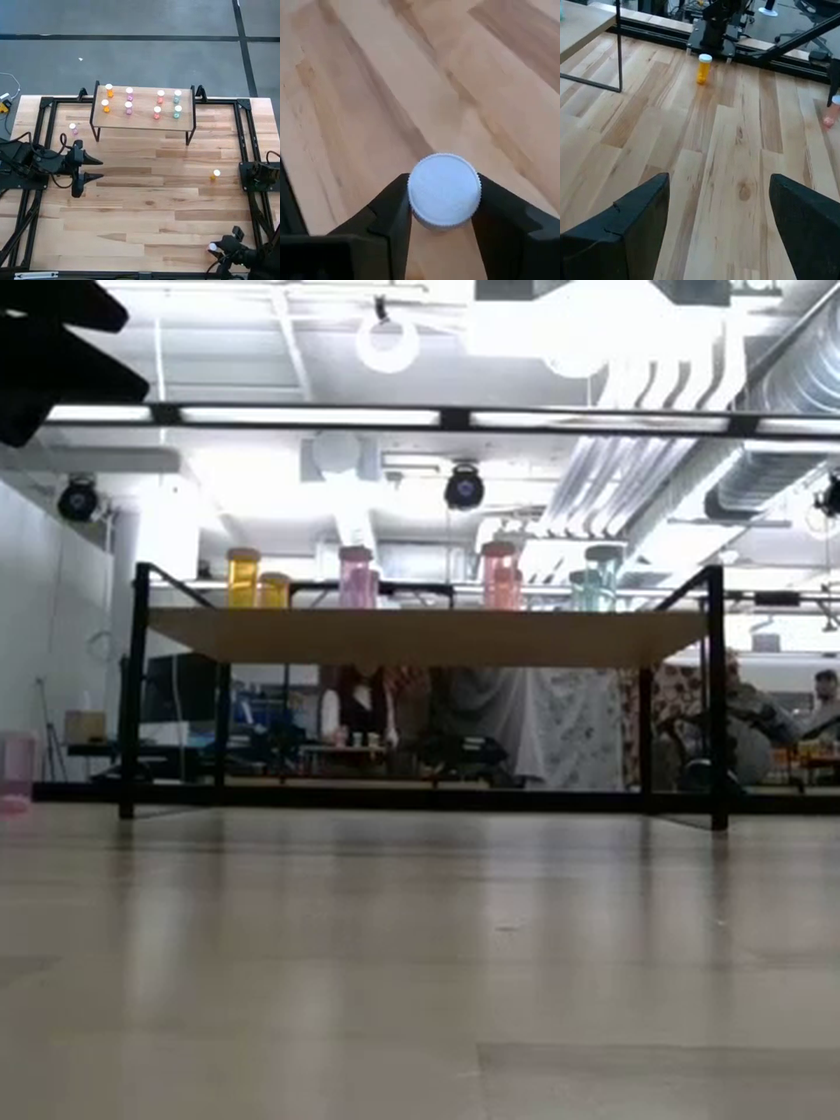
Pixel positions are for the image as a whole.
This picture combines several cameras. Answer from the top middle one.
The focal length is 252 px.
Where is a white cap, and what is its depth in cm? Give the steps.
Position in the image: (444, 190)
Endpoints: (445, 153), (445, 229)
Size in the image = 229 − 153 = 76 px
True size ≈ 2.6 cm
Distance = focal length × true size / size in the image = 252 × 2.6 / 76 = 8.6 cm
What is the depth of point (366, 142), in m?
0.18
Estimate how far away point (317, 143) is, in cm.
18.4
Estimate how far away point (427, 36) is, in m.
0.20
